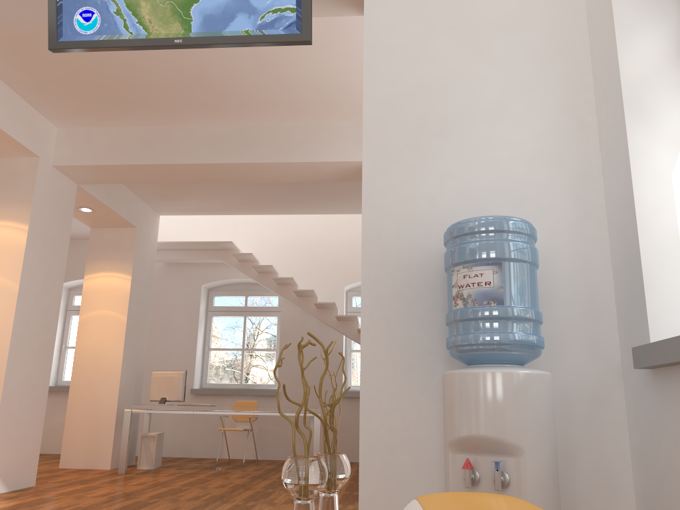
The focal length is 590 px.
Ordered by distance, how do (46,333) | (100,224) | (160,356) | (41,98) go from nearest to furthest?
(41,98) < (46,333) < (100,224) < (160,356)

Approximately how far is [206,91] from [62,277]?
2459 millimetres

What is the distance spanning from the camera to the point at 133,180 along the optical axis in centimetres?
610

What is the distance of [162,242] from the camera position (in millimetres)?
8480

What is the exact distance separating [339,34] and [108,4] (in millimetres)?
1742

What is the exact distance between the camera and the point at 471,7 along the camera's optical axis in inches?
119

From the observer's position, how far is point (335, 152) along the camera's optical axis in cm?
555

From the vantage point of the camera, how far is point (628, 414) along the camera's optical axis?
2450mm

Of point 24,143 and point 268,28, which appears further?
point 24,143

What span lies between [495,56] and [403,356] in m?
1.57

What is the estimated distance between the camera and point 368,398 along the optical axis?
257cm

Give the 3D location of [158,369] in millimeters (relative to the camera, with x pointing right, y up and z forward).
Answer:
(-2820, -1779, 9145)

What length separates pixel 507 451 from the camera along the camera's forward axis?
2.06 m

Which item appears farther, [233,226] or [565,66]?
[233,226]

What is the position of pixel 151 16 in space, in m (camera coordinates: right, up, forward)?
(-0.98, 1.24, 3.05)

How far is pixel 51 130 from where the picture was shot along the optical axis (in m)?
5.75

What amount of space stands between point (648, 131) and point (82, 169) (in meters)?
5.12

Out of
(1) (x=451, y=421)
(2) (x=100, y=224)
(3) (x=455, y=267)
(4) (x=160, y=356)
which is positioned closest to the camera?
(1) (x=451, y=421)

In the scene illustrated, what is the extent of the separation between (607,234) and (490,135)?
71 centimetres

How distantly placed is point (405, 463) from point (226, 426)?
6.88m

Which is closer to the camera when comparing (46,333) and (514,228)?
(514,228)

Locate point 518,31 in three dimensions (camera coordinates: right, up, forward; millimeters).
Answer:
(899, 1126, 2968)

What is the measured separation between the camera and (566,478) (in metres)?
2.43
